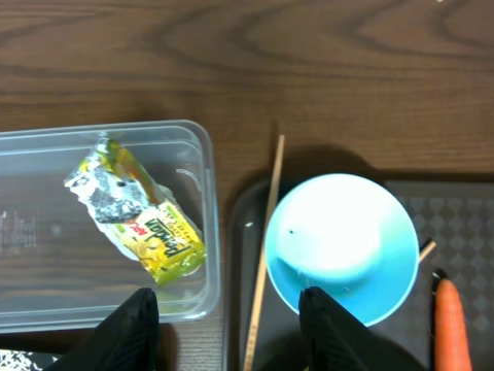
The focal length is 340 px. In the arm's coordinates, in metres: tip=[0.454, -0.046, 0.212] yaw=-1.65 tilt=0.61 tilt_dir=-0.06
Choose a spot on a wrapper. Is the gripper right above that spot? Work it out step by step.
Wrapper: at (138, 215)
Spot straight below the gripper: (230, 259)
Offset right in the image ~ -0.076 m
Offset up in the image ~ 0.036 m
Image right, in the arm's axes = (cos(yaw), sin(yaw)) = (cos(-1.65), sin(-1.65)) = (-0.079, -0.997)
Image up, in the arm's axes = (-sin(yaw), cos(yaw)) = (0.997, -0.079)
Move = offset right * image right + offset up * image up = -0.076 * (-0.079, -0.997) + 0.036 * (0.997, -0.079) = (0.042, 0.073) m
New position = tip + move = (0.454, -0.046) + (0.042, 0.073) = (0.496, 0.027) m
Length of the move = sqrt(0.042**2 + 0.073**2) = 0.084 m
Lined up (within 0.02 m)? 0.084 >= 0.02, so no
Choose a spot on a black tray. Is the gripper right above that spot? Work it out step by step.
Black tray: at (488, 222)
Spot straight below the gripper: (230, 259)
Offset right in the image ~ 0.239 m
Offset up in the image ~ 0.035 m
Image right, in the arm's axes = (cos(yaw), sin(yaw)) = (cos(-1.65), sin(-1.65)) = (-0.079, -0.997)
Image up, in the arm's axes = (-sin(yaw), cos(yaw)) = (0.997, -0.079)
Move = offset right * image right + offset up * image up = 0.239 * (-0.079, -0.997) + 0.035 * (0.997, -0.079) = (0.016, -0.241) m
New position = tip + move = (0.454, -0.046) + (0.016, -0.241) = (0.470, -0.287) m
Length of the move = sqrt(0.016**2 + (-0.241)**2) = 0.242 m
Lined up (within 0.02 m)? 0.242 >= 0.02, so no
